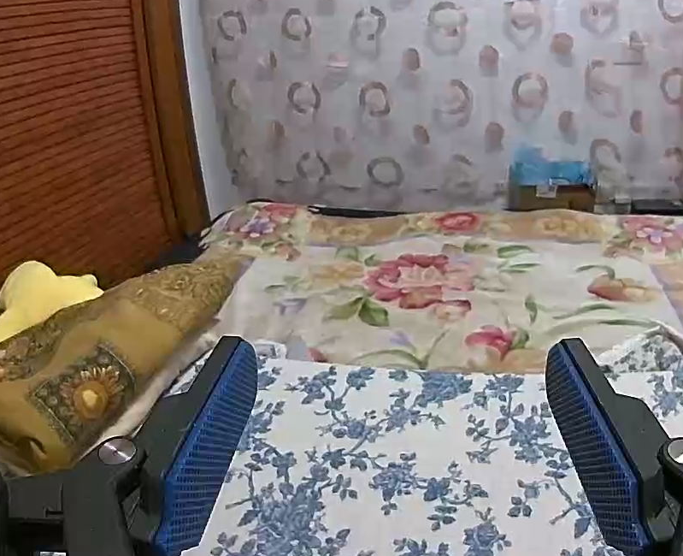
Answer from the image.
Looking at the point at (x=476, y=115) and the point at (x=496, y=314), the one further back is the point at (x=476, y=115).
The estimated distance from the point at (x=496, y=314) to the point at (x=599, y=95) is 1.27 m.
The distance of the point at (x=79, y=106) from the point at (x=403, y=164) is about 1.37 m.
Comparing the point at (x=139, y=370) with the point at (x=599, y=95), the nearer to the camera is the point at (x=139, y=370).
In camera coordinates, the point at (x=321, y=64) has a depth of 2.06 m.
